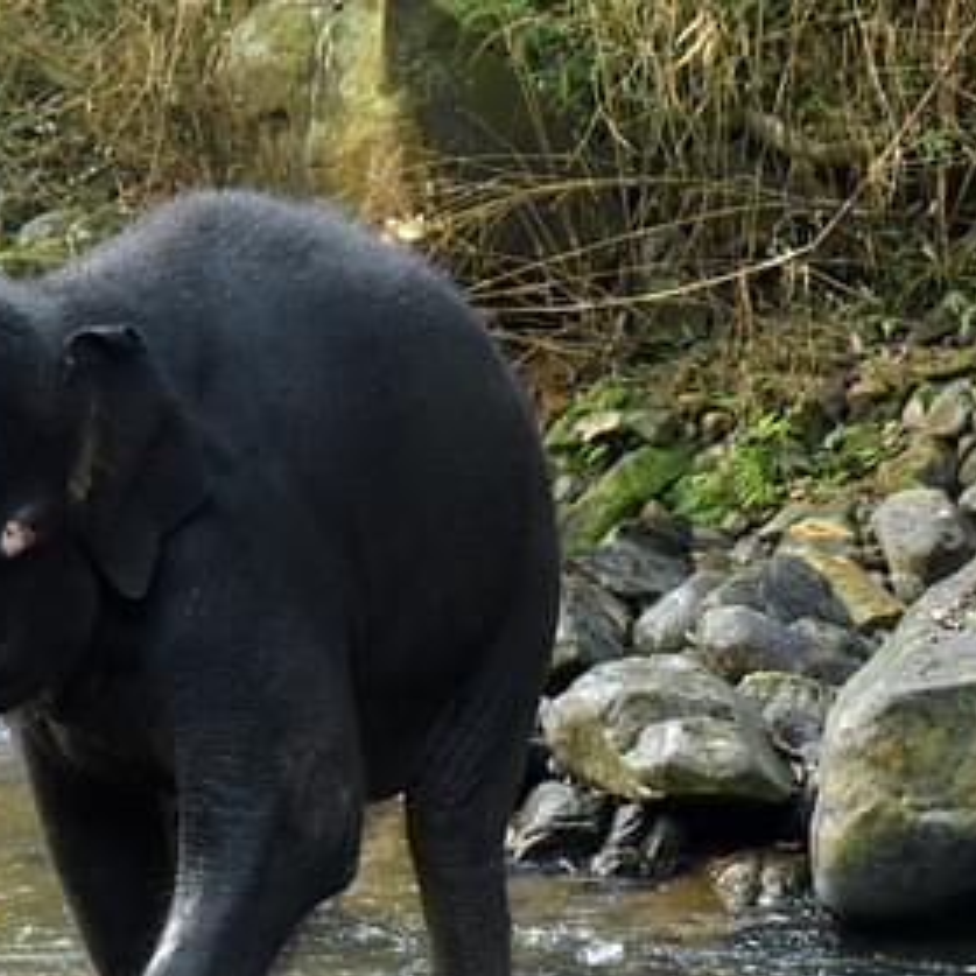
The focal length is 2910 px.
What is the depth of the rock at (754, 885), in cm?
746.9
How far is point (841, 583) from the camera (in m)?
9.14
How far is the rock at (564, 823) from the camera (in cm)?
796.9
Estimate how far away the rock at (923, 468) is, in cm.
1010.2
